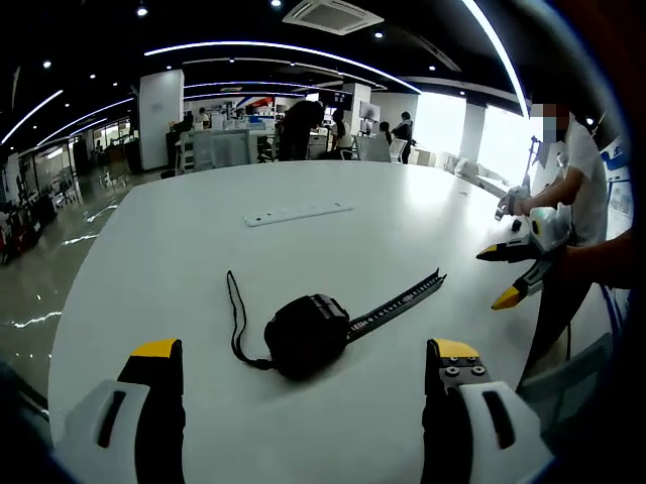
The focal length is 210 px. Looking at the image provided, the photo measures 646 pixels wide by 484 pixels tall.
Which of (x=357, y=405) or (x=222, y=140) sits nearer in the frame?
(x=357, y=405)

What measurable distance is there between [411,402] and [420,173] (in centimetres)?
144.2

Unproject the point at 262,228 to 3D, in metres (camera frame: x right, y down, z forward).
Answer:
(-0.111, -0.041, 0.459)

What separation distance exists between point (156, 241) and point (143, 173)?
534.2 cm

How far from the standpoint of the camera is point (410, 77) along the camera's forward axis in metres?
4.07

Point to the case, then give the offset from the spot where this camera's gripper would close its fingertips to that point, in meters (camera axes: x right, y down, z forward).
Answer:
(308, 334), offset (-0.008, 0.016, 0.056)

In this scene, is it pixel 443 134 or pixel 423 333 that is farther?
pixel 443 134

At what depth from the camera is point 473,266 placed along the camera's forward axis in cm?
40.3

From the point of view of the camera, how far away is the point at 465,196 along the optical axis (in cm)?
100.2

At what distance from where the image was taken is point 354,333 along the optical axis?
0.25m

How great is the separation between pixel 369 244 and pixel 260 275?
0.776 feet

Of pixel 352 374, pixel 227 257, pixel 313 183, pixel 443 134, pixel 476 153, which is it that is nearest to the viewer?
pixel 352 374

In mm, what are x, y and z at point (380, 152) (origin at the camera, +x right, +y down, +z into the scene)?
(543, -772, 1561)

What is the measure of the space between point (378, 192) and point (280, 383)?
72.5 centimetres

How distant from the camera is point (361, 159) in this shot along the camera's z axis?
4.655 feet

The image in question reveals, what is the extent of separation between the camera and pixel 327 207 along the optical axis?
57.9 centimetres

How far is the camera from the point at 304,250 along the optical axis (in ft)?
1.32

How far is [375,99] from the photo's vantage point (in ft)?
19.69
